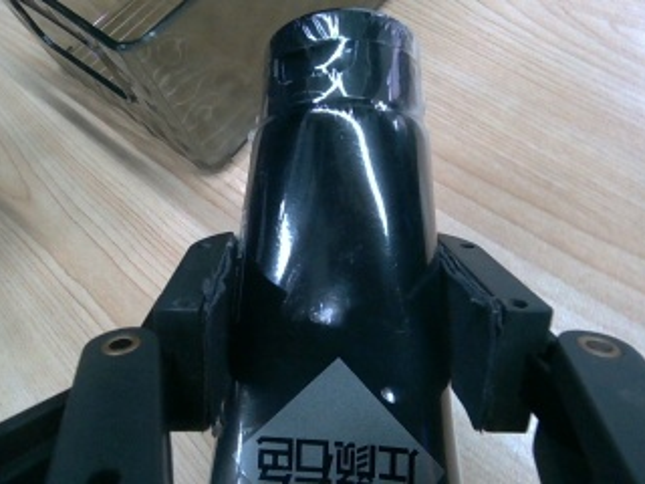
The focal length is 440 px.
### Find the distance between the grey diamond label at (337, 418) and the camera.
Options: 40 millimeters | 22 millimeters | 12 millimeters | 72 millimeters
72 millimeters

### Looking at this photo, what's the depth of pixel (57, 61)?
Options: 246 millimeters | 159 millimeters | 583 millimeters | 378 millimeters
246 millimeters

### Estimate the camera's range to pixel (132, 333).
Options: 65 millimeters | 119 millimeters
65 millimeters

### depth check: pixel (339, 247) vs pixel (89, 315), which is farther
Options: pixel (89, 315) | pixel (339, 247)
pixel (89, 315)

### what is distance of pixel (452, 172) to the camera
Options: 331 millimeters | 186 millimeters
186 millimeters

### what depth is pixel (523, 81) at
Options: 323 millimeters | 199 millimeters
199 millimeters

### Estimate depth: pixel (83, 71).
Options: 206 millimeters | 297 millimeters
206 millimeters

